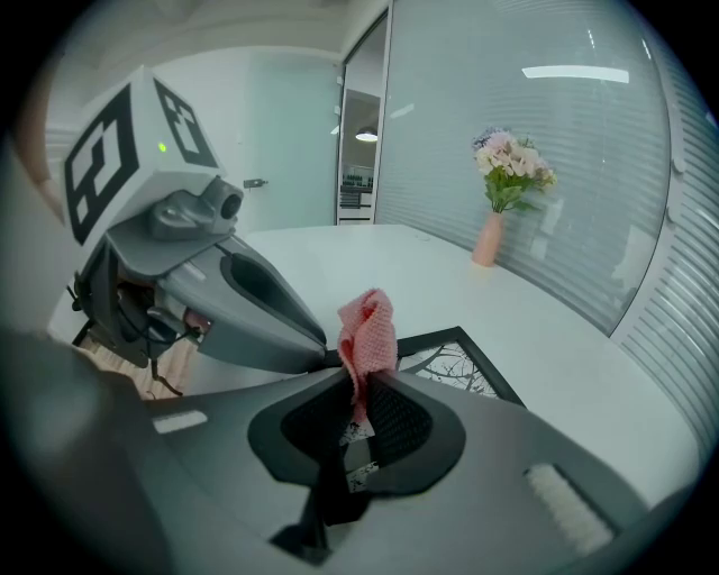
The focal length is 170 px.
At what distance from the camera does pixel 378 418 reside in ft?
0.29

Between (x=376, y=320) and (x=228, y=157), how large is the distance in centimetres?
191.9

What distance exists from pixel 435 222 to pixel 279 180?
1489mm

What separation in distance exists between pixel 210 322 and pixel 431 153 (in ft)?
2.46

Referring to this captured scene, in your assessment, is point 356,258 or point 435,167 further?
point 435,167

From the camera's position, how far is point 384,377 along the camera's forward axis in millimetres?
90

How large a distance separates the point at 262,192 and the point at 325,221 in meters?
0.69

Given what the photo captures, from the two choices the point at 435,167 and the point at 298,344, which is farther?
the point at 435,167

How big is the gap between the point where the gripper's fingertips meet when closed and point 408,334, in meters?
0.09

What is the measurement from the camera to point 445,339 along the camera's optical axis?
0.15m

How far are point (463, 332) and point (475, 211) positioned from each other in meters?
0.45

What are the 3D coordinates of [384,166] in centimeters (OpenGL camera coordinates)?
(12.0, 61.5, -78.2)

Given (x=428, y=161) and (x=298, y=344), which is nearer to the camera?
(x=298, y=344)

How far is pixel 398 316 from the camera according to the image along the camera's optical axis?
195mm

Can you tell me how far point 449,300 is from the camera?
8.95 inches

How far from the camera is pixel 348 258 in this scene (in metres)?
0.33

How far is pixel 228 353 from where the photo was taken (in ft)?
0.24

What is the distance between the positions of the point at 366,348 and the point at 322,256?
26.3 centimetres

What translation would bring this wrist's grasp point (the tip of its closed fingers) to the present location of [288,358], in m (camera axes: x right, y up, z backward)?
(-0.037, 0.008, 0.015)

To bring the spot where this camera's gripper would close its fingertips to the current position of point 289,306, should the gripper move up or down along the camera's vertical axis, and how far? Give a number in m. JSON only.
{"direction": "up", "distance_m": 0.036}

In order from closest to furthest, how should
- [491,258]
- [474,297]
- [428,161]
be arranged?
1. [474,297]
2. [491,258]
3. [428,161]

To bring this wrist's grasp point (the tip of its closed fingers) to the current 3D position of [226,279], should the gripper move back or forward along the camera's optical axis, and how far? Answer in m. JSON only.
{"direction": "back", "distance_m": 0.023}

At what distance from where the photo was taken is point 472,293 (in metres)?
0.25

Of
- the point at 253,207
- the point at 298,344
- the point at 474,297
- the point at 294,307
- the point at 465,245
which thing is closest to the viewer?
the point at 298,344

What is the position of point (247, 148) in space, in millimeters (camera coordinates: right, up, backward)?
(-1016, 1205, -1095)

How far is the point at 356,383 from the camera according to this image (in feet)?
0.32

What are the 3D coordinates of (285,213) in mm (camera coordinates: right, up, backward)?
(-746, 688, -1516)
